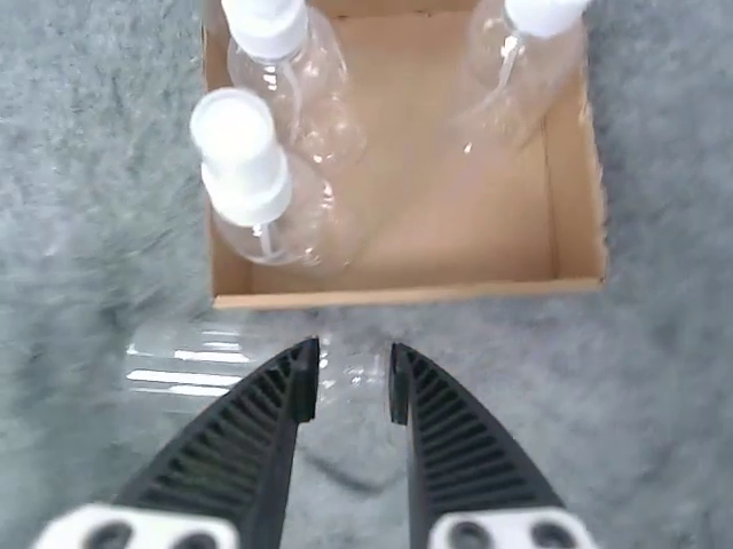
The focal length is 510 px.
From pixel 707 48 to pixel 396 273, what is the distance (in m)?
0.19

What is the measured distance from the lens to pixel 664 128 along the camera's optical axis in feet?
0.83

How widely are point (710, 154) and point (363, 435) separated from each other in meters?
0.21

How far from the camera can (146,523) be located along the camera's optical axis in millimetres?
74

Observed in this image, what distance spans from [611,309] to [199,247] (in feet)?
0.67

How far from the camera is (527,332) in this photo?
0.25 meters

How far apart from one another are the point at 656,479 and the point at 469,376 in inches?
3.76

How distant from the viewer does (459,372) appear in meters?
0.25

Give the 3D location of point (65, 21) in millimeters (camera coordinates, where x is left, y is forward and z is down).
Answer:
(168, 278, -137)

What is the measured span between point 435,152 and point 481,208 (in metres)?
0.04

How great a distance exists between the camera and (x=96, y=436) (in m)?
0.25

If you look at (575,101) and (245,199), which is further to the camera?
(575,101)

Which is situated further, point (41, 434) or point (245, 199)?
point (41, 434)

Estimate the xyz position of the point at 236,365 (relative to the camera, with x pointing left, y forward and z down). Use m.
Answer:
(0.069, 0.254, 0.044)

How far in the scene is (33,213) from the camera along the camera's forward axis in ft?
0.88

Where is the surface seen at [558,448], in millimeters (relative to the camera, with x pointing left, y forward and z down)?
(-84, 240, 80)

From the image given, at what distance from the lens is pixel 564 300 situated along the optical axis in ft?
0.81

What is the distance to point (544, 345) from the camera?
24.5 centimetres

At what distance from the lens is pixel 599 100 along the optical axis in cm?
25.6

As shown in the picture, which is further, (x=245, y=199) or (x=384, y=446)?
(x=384, y=446)

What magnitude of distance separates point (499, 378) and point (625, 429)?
0.06m
